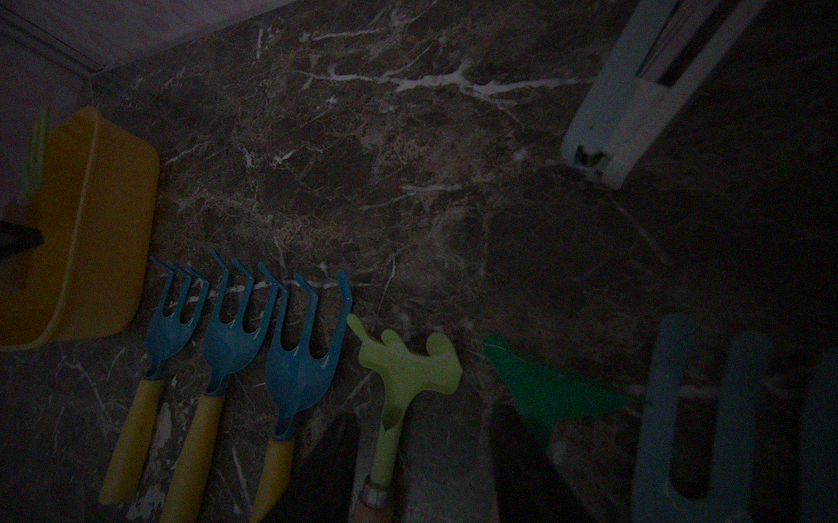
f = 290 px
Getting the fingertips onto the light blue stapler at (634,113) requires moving 0.101 m right, 0.085 m up and 0.099 m forward.
